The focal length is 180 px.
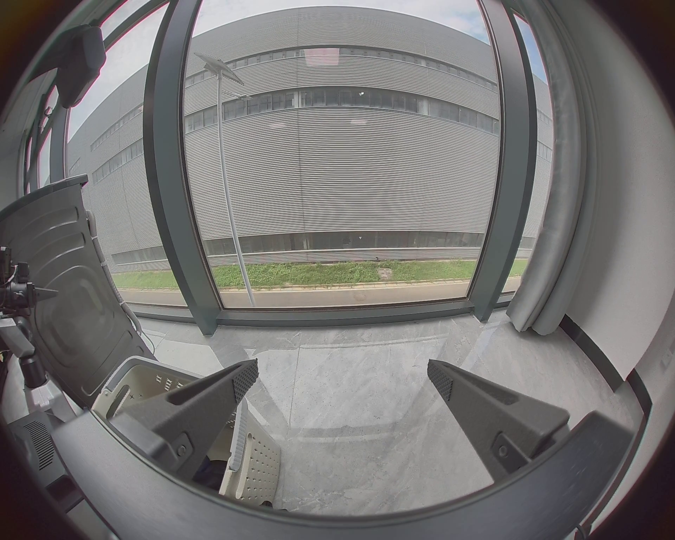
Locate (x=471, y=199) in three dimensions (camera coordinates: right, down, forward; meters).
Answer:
(0.621, -0.326, 0.701)

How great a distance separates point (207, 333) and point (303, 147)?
967 mm

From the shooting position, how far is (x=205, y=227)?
706 millimetres

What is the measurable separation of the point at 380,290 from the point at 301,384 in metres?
0.563

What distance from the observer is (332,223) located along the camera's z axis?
0.739 metres

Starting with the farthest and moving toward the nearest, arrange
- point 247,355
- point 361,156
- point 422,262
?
1. point 422,262
2. point 247,355
3. point 361,156

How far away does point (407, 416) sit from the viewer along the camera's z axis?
1.576 ft

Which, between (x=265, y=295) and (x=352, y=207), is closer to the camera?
(x=352, y=207)

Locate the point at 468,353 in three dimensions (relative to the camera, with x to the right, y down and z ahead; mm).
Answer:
(590, 376, 675)

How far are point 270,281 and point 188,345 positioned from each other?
55.1 cm

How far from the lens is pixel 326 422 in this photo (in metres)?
0.478

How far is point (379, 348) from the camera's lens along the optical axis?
0.750 metres

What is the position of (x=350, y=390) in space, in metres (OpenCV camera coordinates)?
(0.046, 0.432, 0.582)

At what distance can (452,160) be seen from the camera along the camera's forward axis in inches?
24.49

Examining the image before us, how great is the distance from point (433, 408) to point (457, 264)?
0.693m

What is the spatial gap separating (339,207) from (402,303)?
59.4cm

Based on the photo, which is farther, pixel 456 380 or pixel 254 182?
pixel 254 182

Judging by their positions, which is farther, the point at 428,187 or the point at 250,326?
the point at 250,326

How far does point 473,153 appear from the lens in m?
0.602

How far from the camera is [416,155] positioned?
24.37 inches

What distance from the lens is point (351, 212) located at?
0.720 meters

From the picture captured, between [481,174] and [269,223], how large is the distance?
971 mm

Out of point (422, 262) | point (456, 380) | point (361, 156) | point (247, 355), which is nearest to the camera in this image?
point (456, 380)
